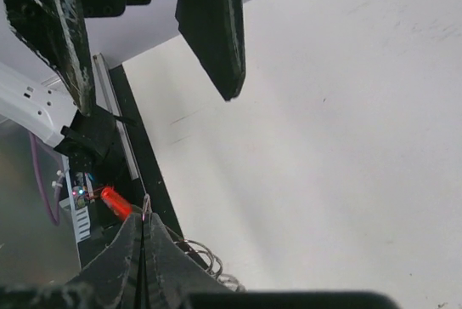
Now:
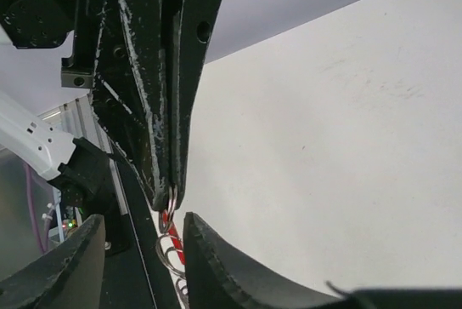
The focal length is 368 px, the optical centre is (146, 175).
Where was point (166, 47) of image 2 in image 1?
moved
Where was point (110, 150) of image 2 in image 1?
[116, 111]
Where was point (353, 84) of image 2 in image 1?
[380, 28]
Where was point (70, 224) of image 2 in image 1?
[81, 191]
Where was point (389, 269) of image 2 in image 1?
[419, 226]
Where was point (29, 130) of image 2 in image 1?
[26, 95]
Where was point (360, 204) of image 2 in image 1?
[387, 158]
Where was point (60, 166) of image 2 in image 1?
[63, 129]
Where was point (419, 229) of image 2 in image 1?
[454, 182]
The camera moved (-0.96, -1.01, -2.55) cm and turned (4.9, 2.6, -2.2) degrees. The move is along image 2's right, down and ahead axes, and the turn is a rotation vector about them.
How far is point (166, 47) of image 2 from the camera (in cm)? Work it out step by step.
In image 1: it moved, so can't triangulate
Depth by eye ≈ 16.8 cm
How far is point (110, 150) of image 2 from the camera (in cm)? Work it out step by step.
In image 1: (116, 111)
Lens distortion: small
Without the rotation = (116, 111) rotated by (-4.9, -2.6, 2.2) degrees = (101, 141)
Shift in x = 101 − 110 = -9 px, too small to triangulate
Depth by eye ≈ 72.1 cm
